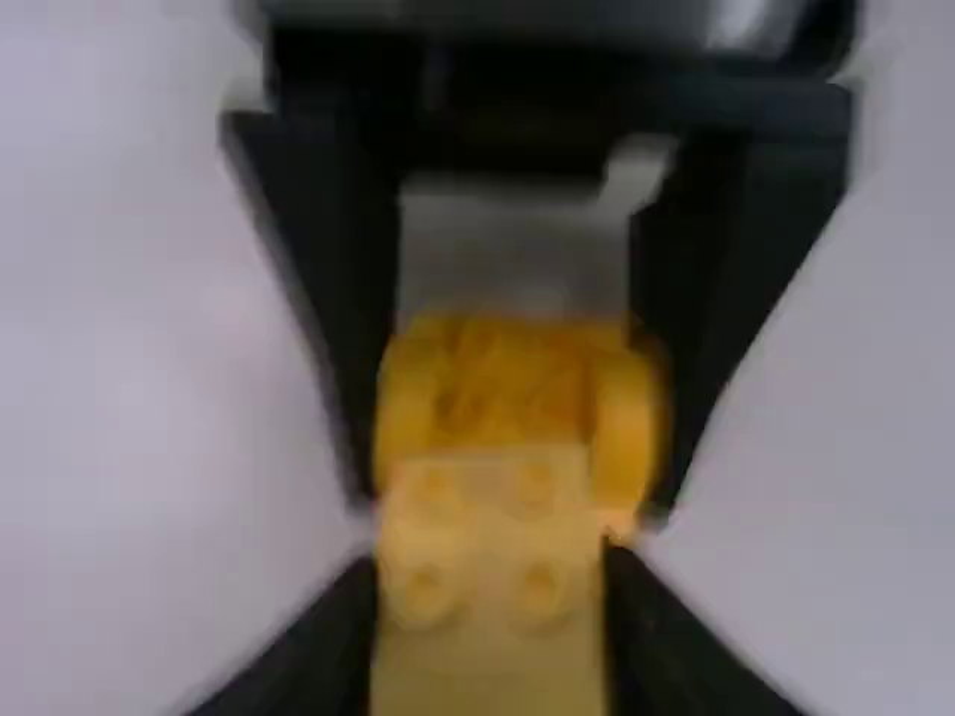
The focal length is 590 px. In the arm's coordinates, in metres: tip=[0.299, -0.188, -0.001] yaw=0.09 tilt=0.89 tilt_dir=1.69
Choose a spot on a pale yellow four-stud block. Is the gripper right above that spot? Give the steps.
Pale yellow four-stud block: at (485, 575)
Spot straight below the gripper: (493, 575)
Error right in the picture ≈ 0.000 m
Error up in the picture ≈ -0.001 m
Picture right, in the arm's axes = (cos(yaw), sin(yaw)) = (cos(0.09), sin(0.09)) = (0.996, 0.090)
Picture up, in the arm's axes = (-sin(yaw), cos(yaw)) = (-0.090, 0.996)
Move = error right × picture right + error up × picture up = 0.000 × (0.996, 0.090) + (-0.001) × (-0.090, 0.996) = (0.000, -0.001) m
Target = tip + move = (0.299, -0.188) + (0.000, -0.001) = (0.299, -0.189) m
Length of the move = √(0.000² + (-0.001)²) = 0.001 m
Lined up (within 0.02 m)? 0.001 < 0.02, so yes
